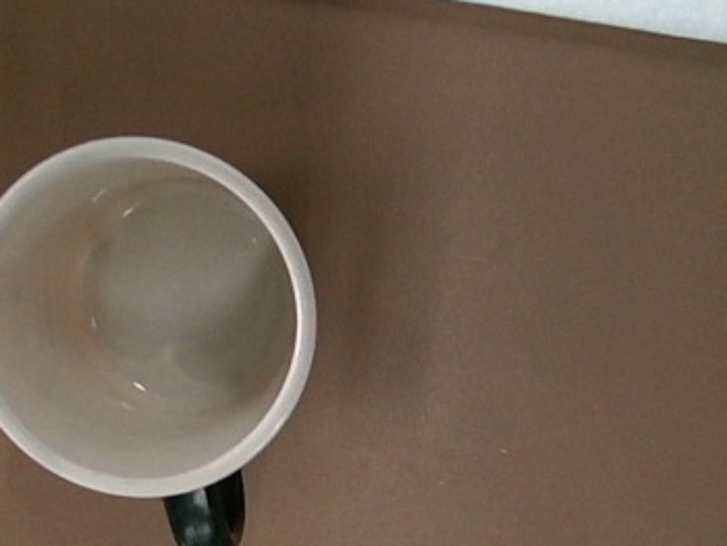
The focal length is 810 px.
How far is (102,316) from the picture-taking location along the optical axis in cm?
28.8

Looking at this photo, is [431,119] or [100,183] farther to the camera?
[431,119]

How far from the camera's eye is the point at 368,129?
292mm

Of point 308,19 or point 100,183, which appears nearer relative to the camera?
point 100,183

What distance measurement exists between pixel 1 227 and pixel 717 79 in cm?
24.4

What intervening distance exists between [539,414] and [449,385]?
0.035m

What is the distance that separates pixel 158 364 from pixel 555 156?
161 millimetres

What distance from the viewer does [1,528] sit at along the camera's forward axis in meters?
0.291

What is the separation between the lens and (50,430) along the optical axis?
0.217 m

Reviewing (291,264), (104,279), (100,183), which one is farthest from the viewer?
(104,279)

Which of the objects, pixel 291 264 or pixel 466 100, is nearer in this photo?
pixel 291 264

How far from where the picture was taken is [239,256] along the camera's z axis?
0.953 ft

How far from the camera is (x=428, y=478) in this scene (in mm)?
299

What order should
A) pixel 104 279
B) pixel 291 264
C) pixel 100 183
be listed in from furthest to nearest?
pixel 104 279 → pixel 100 183 → pixel 291 264

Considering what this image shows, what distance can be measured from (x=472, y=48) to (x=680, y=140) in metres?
0.080

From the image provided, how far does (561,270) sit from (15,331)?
188mm

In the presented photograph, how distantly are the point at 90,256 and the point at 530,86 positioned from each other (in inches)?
6.64

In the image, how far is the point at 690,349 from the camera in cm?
30.3

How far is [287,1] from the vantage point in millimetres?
288

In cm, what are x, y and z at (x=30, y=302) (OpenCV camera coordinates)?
(-10.5, 0.9, 24.5)

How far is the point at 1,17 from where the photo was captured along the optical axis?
11.11 inches

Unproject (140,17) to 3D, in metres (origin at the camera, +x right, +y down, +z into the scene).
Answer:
(-0.079, -0.090, 0.285)

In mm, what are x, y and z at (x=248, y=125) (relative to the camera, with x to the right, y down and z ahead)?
(-42, -52, 290)
